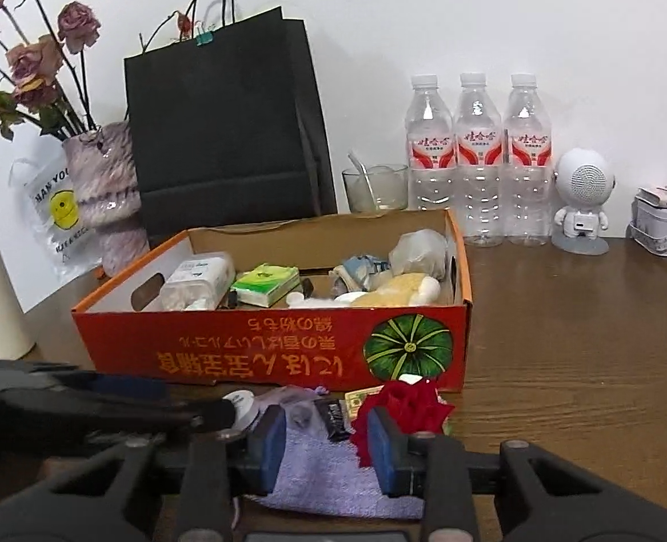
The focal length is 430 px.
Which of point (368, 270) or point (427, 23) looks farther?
point (427, 23)

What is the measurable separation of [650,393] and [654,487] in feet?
0.293

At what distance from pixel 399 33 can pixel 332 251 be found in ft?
0.998

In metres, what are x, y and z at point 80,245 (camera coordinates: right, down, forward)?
(-0.452, -0.056, 0.667)

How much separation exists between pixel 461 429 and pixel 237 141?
0.402 metres

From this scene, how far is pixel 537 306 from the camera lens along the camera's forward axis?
0.369 metres

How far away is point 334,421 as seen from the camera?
0.255 m

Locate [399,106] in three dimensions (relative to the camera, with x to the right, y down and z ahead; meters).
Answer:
(0.087, -0.221, 0.534)

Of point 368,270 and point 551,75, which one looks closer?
point 368,270

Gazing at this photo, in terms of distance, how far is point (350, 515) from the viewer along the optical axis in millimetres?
192

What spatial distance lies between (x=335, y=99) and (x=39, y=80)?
401 mm

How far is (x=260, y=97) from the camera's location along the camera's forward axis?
460mm

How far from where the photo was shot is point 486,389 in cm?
27.4

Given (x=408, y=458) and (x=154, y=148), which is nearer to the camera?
(x=408, y=458)

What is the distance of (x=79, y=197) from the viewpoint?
1.802 ft

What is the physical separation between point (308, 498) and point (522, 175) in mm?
445

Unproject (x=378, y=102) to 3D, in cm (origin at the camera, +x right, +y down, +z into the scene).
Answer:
(6.0, -22.7, 53.7)

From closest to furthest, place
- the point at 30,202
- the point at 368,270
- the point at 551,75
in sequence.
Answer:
1. the point at 368,270
2. the point at 551,75
3. the point at 30,202

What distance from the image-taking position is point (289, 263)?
50.3 cm

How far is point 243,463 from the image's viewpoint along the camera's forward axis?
0.284 ft

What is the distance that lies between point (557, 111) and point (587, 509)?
561mm

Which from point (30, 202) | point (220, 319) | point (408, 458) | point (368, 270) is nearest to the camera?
point (408, 458)

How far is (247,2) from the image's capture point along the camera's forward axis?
1.670 feet
